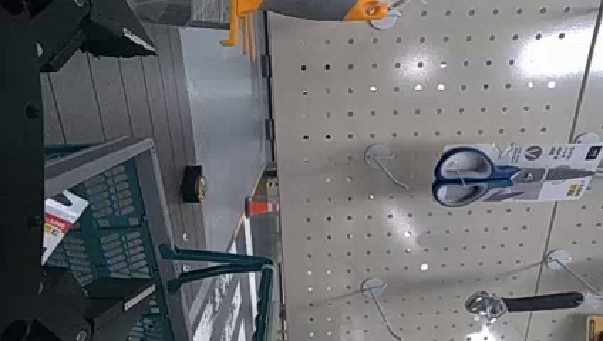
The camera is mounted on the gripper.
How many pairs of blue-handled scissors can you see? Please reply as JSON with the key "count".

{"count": 1}

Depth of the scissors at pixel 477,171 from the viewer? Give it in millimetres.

333 millimetres.

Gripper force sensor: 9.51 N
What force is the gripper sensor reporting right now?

9.51 N

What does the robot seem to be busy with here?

Picking store items into a basket

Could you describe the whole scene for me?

The view looks sideways at a pale pegboard display with metal hooks, where blue-handled scissors on a card and a metal scoop with a black handle are hanging, and part of an orange and grey tool shows at the top. To the left is a dark green basket holding a red, white and yellow package, with a small black and yellow object on the grey plank floor beyond it. Dark gripper parts show along the left edge.

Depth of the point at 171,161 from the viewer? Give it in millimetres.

725 millimetres.

